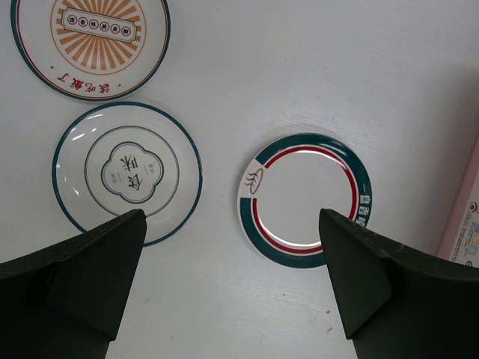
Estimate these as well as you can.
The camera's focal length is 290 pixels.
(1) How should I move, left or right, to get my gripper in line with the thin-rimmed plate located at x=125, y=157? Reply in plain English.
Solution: Left, I think.
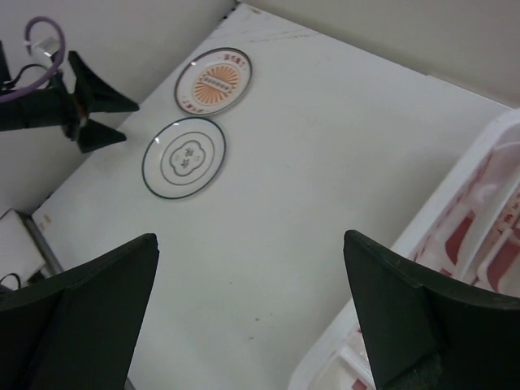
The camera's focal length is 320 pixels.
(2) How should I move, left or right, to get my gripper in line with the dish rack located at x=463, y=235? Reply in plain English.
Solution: Right, I think.
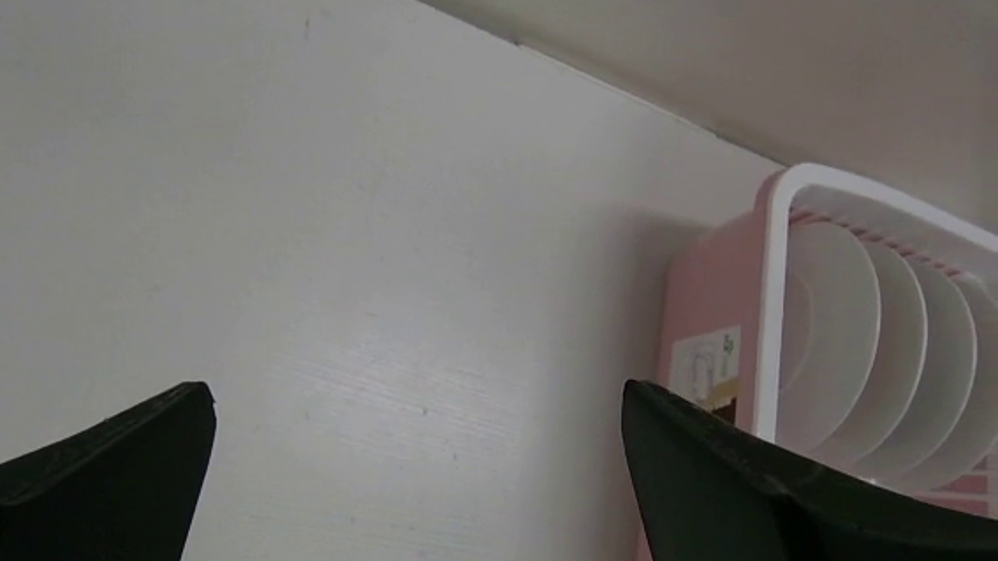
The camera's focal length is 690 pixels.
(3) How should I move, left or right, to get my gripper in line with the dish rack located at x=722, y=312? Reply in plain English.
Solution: Right, I think.
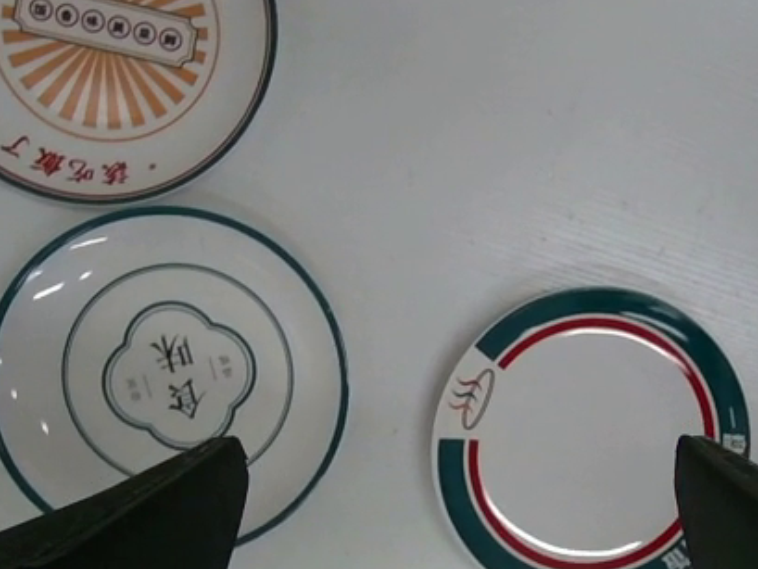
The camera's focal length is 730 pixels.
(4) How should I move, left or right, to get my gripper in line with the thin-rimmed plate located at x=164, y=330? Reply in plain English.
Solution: Left, I think.
